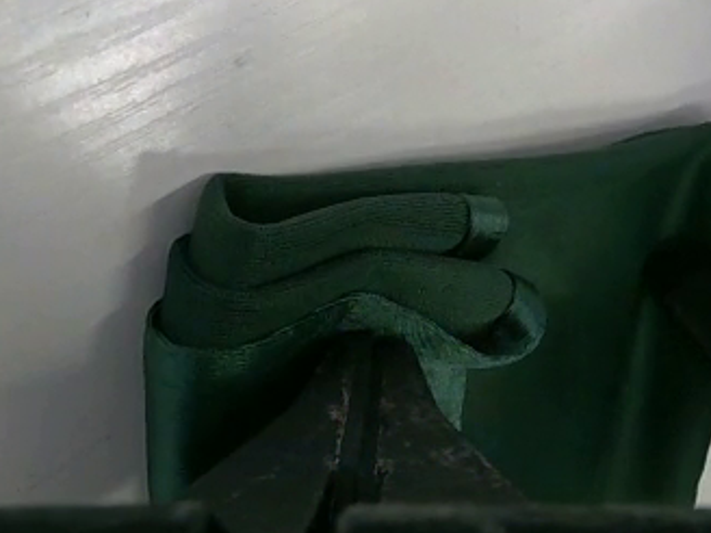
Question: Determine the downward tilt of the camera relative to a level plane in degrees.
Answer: Roughly 45°

